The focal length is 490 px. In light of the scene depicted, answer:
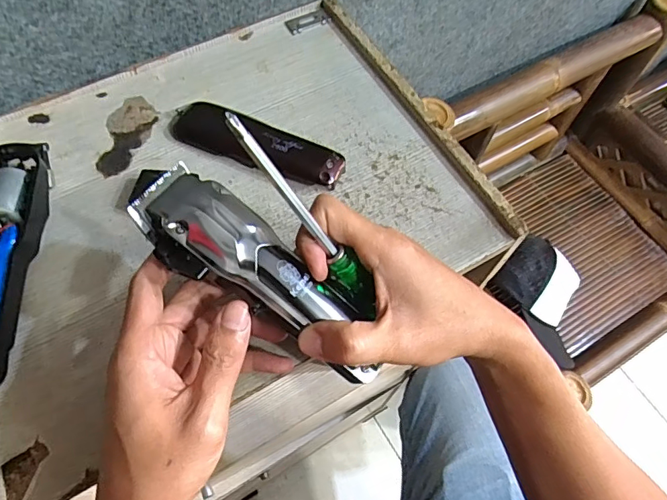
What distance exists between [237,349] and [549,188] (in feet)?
3.329

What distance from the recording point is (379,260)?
28.1cm

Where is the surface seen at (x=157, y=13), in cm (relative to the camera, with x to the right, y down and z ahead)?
(-16.0, -21.6, 45.0)

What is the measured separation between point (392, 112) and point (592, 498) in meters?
0.327

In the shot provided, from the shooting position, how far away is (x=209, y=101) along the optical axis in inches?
16.51

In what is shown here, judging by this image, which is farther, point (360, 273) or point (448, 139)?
point (448, 139)

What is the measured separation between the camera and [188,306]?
29.8cm

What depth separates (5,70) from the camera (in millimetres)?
416

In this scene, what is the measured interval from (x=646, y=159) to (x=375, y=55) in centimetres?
90.8

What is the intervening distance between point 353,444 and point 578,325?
56.1cm

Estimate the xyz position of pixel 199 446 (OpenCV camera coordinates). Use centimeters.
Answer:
(-6.8, 10.0, 25.2)

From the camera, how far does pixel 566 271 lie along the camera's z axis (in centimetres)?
87.0

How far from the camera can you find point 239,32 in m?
0.462

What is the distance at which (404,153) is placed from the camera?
0.409 meters

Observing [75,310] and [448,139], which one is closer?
[75,310]

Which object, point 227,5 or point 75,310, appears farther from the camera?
point 227,5

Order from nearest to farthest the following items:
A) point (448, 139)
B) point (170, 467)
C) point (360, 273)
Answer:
point (170, 467)
point (360, 273)
point (448, 139)

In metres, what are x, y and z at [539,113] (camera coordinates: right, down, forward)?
(0.385, -0.255, 0.922)

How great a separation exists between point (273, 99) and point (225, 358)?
0.248 m

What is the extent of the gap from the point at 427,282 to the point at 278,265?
0.282ft

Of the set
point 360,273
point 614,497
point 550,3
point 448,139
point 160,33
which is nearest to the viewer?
point 360,273

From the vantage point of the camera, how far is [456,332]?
0.287m

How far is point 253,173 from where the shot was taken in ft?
1.299
